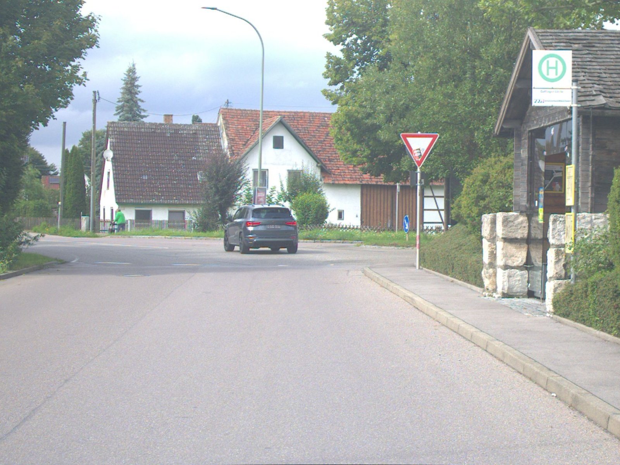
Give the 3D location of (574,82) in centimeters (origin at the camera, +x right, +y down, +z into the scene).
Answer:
(308, -174, 1546)

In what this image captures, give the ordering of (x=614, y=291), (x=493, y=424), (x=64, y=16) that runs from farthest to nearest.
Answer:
(x=64, y=16)
(x=614, y=291)
(x=493, y=424)

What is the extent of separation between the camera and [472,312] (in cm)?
1760

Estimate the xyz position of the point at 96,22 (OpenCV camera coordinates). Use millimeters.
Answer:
(-5312, -5188, 33025)

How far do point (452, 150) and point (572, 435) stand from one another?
21.7 meters

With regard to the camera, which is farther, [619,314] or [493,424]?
[619,314]

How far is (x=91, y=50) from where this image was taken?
108ft

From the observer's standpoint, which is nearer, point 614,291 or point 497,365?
point 497,365

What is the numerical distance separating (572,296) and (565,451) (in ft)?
25.3

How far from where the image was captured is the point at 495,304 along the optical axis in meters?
18.8

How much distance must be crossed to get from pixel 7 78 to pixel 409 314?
1521 centimetres

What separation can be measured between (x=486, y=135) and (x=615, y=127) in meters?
13.0

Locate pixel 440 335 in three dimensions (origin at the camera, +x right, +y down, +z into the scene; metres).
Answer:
(1.55, 1.22, 15.88)

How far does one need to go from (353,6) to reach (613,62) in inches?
1187

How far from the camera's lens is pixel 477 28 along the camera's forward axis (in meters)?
29.3

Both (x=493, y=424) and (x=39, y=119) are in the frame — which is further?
(x=39, y=119)

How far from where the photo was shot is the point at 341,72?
4813cm

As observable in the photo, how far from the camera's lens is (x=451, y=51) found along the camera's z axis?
29170 mm

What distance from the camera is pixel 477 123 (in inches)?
1158

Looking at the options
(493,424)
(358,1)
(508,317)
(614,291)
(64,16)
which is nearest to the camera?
(493,424)

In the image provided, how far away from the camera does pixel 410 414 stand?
9885 millimetres

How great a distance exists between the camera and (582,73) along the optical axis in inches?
607

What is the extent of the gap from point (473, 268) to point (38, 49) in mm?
12596
